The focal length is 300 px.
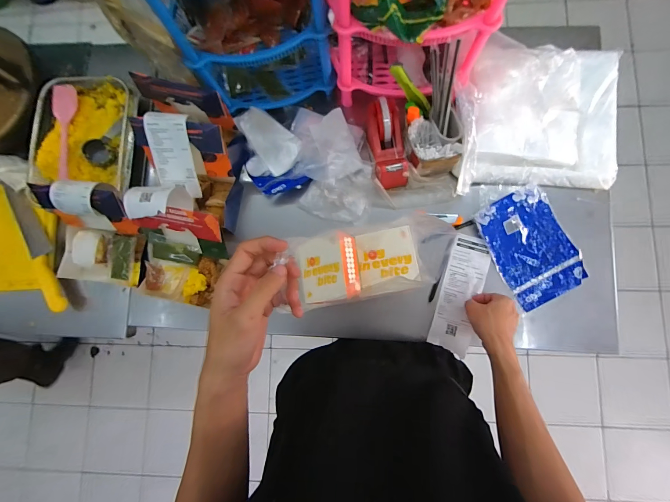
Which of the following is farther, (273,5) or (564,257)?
(564,257)

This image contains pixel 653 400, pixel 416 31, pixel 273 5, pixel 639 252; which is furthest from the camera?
pixel 639 252

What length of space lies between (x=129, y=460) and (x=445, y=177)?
208.2cm

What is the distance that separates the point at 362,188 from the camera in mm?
625

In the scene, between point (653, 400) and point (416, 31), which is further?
point (653, 400)

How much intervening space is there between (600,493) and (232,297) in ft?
6.20

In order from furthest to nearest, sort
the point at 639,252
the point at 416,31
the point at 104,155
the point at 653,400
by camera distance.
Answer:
the point at 639,252, the point at 653,400, the point at 104,155, the point at 416,31

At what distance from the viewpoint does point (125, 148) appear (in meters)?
0.65

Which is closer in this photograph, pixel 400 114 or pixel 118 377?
pixel 400 114

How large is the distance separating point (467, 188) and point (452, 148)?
85 mm

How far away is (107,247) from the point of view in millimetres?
630

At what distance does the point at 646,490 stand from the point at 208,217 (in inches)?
79.59

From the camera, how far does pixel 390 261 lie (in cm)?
51.6

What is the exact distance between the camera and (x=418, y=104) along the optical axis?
55.9cm

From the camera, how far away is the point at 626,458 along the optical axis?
1.29 meters

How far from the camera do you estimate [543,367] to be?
1467mm

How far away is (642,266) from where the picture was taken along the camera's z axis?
1495mm

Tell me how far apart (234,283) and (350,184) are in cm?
38.7

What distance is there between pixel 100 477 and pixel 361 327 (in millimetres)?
1855

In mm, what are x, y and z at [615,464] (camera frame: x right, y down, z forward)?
(1205, 917, 1293)

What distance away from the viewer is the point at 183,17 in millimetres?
541

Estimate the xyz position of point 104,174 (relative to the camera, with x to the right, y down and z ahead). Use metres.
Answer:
(-0.530, -0.176, 0.690)

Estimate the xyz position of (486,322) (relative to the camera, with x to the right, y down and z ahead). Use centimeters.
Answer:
(25.2, 11.9, 49.9)
